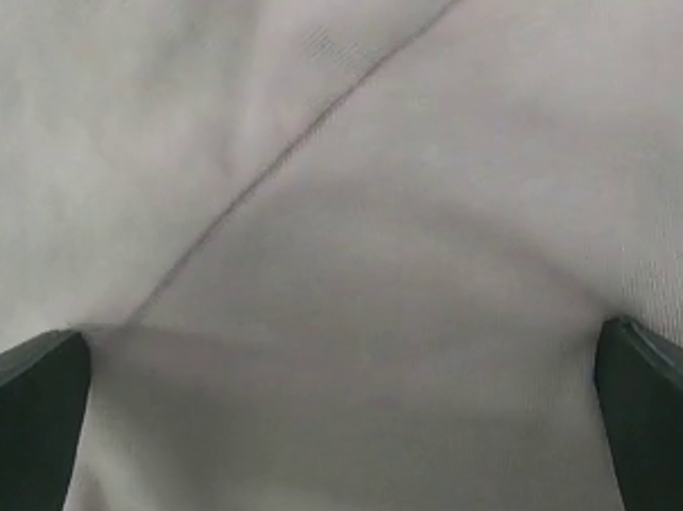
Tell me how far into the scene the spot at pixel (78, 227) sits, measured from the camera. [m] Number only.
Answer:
0.155
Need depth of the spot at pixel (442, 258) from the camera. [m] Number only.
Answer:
0.146
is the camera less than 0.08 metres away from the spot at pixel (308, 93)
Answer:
no
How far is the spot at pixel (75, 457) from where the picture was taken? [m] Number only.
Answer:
0.157
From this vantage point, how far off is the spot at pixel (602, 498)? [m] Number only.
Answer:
0.151
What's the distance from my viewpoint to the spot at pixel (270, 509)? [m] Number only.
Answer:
0.156
